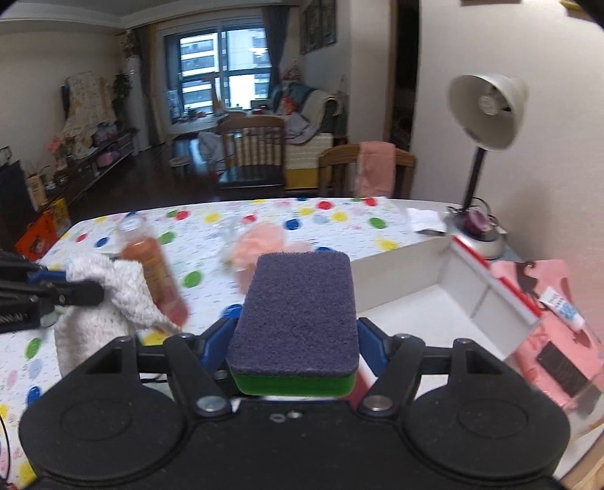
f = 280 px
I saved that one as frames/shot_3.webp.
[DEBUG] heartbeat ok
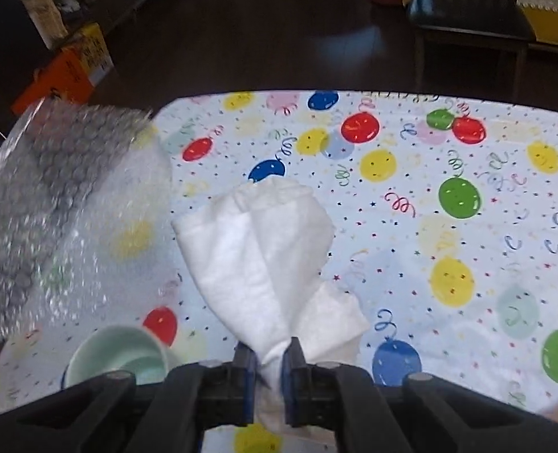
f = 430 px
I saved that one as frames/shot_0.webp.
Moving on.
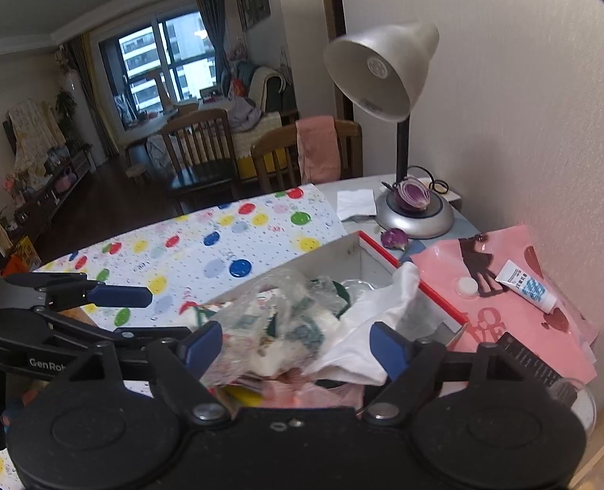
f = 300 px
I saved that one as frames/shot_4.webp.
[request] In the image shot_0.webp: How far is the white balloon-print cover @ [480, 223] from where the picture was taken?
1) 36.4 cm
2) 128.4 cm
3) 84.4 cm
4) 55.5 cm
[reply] 1
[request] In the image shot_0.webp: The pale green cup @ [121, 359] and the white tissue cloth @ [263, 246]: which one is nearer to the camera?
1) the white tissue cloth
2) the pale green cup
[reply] 1
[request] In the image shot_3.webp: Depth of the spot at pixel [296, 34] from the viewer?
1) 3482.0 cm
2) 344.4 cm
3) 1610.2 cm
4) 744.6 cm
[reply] 2
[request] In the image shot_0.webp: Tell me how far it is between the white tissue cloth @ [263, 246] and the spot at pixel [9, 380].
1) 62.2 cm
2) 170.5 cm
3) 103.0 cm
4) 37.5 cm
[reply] 4
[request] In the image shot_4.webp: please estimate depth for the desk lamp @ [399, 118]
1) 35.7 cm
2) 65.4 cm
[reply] 1
